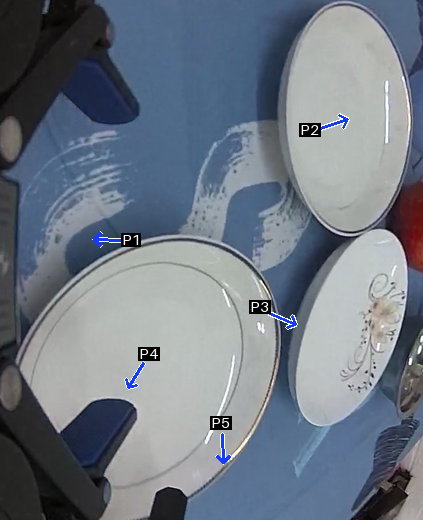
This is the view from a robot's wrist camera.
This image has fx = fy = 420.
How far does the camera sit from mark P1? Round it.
21 cm.

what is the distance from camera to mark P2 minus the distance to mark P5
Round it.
4 cm.

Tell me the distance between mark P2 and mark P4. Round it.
26 cm.

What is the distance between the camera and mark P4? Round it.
24 cm.

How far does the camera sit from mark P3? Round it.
31 cm.

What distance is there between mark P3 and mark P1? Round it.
16 cm.

